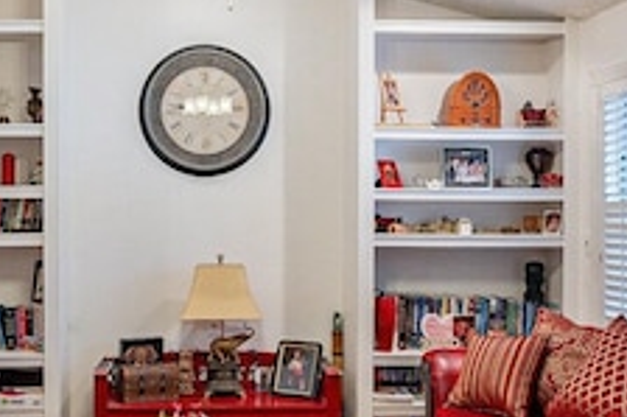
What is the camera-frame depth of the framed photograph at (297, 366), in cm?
451.8
